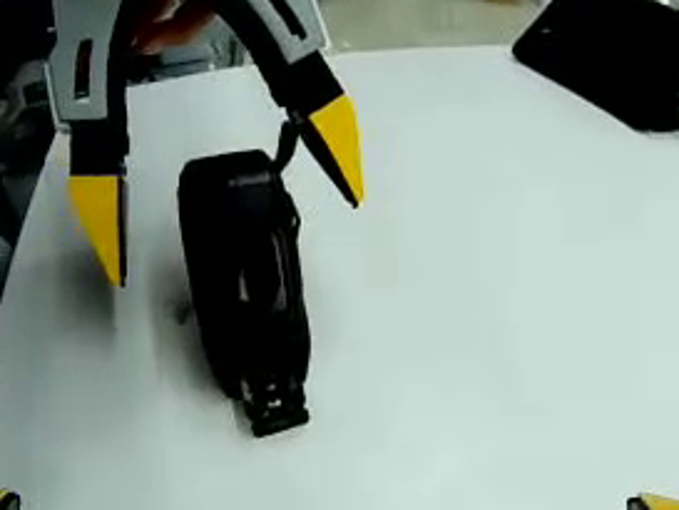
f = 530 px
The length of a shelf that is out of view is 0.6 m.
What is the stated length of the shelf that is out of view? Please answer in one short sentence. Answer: The stated length of the shelf is 0.6 m.
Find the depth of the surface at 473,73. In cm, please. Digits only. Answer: 53.3
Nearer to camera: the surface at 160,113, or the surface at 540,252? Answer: surface at 540,252
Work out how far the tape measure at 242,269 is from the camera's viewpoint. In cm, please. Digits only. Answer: 19.7
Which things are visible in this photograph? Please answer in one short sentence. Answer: A gripper with yellow-tipped fingers, a black pouch-like object, another black object in the corner and a white surface are visible.
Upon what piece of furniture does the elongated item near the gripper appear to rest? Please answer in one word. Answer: Table
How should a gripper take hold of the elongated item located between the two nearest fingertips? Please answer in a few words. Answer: Gently, across its narrow sides.
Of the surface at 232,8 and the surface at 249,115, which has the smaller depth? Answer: surface at 232,8
